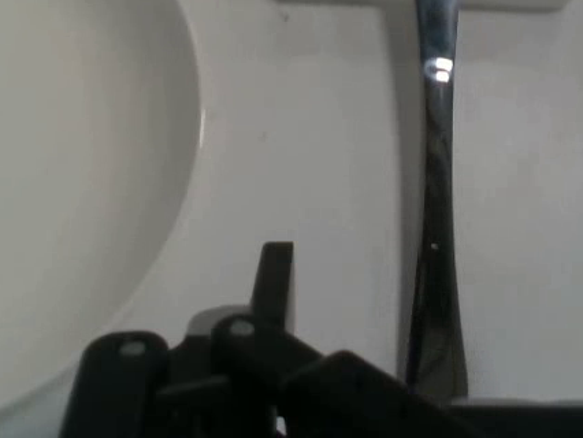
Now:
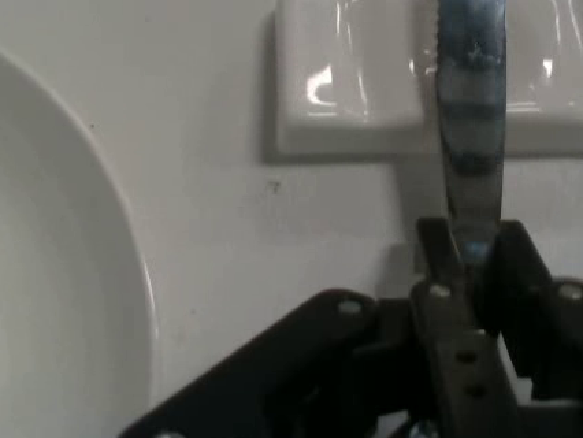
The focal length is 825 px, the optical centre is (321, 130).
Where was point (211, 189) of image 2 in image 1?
[239, 18]
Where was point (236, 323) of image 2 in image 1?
[255, 112]
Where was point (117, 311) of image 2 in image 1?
[175, 87]
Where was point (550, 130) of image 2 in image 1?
out of view
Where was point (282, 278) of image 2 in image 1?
[289, 83]
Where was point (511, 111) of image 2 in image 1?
out of view
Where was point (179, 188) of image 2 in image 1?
[216, 15]
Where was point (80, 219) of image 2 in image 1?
[148, 25]
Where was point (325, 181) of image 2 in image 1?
[323, 18]
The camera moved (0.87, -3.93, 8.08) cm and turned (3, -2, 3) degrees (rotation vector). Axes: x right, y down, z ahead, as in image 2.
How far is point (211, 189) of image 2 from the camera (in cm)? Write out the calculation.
In image 1: (239, 18)
Lens distortion: small
Without the rotation = (239, 18) rotated by (-3, 2, -3) degrees = (264, 66)
Shift in y = 66 − 189 = -123 px
Pixels from centre = 66 − 130 = -64 px
Depth = (focal length × move down − pixels from centre × move ahead) ÷ shift = (825 × (-3.93) − (-64) × 8.08) ÷ (-123) = (-3242.25 − (-517.12)) ÷ (-123) = -2725.13 ÷ (-123) = 22.2 cm
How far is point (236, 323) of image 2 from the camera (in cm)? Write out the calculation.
In image 1: (255, 112)
Lens distortion: small
Without the rotation = (255, 112) rotated by (-3, 2, -3) degrees = (284, 158)
Shift in y = 158 − 323 = -165 px
Pixels from centre = 158 − 130 = 28 px
Depth = (focal length × move down − pixels from centre × move ahead) ÷ shift = (825 × (-3.93) − 28 × 8.08) ÷ (-165) = (-3242.25 − 226.24) ÷ (-165) = -3468.49 ÷ (-165) = 21.0 cm
